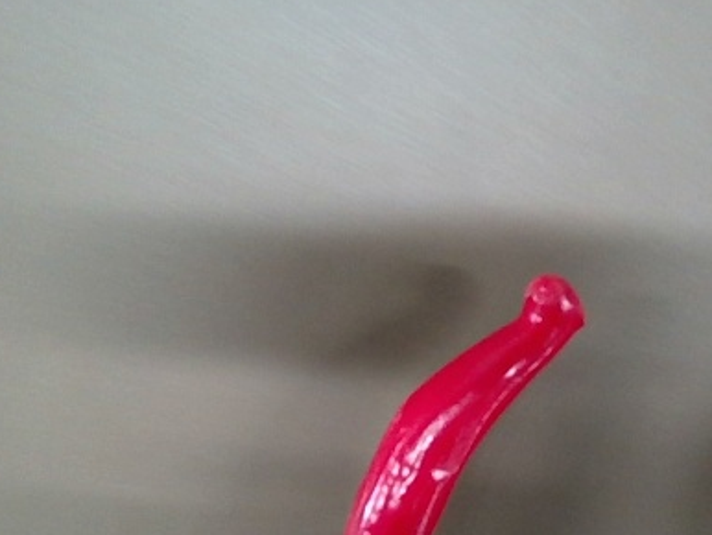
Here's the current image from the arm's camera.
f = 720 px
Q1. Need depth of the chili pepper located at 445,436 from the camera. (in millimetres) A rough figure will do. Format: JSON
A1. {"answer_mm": 125}

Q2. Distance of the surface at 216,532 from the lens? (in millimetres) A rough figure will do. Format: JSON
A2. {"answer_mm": 166}

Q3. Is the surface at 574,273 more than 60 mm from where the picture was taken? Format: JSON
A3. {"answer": true}

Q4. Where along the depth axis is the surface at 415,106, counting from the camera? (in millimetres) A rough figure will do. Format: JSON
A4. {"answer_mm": 150}

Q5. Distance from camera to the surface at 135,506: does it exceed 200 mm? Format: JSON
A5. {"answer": false}

